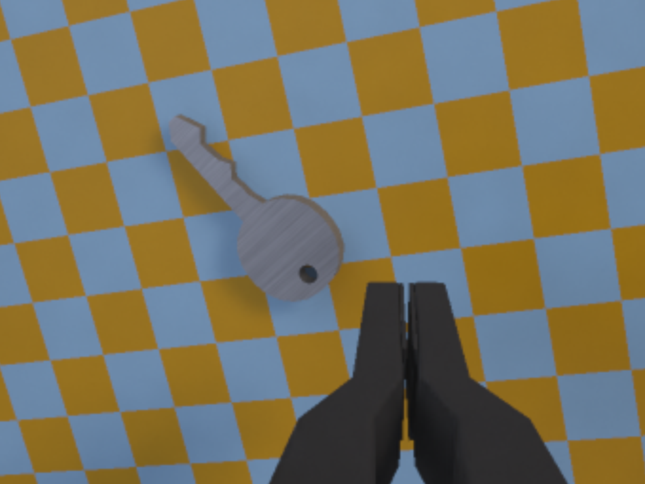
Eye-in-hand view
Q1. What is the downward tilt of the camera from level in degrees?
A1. 66

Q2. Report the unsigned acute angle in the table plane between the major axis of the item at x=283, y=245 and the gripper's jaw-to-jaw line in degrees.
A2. 55

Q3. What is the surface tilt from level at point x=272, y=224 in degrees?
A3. 0

